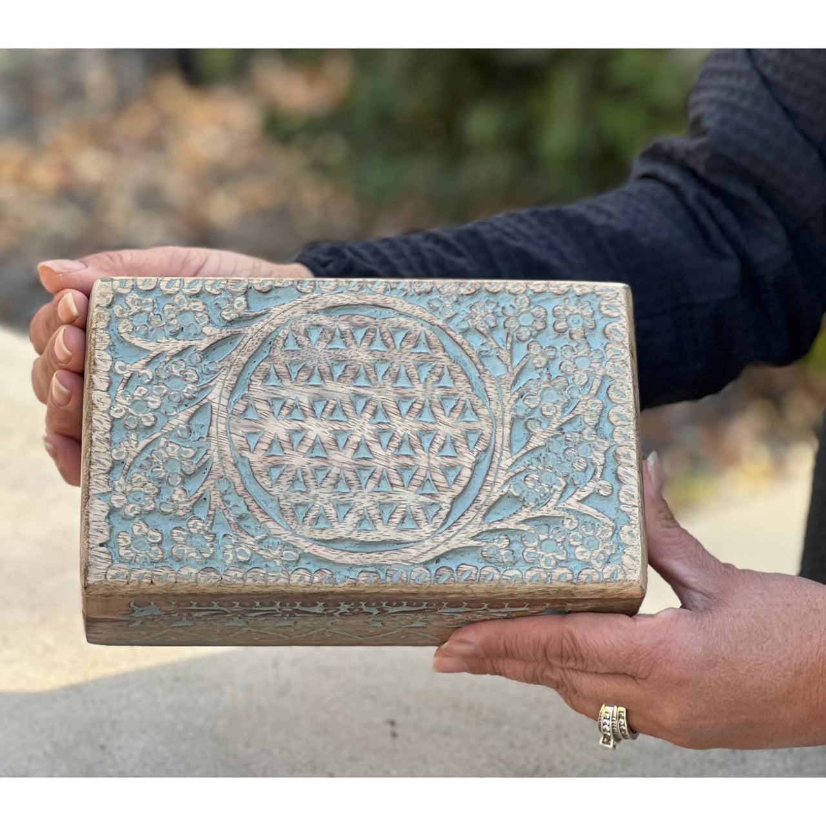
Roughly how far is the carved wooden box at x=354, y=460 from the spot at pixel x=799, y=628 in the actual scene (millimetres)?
218 millimetres
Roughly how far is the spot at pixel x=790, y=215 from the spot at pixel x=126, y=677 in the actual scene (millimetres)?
448 millimetres
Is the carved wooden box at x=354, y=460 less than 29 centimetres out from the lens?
No
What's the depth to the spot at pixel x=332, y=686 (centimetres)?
88.6 centimetres
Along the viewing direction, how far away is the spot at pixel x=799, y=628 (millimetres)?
719 millimetres
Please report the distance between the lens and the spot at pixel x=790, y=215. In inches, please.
34.5 inches
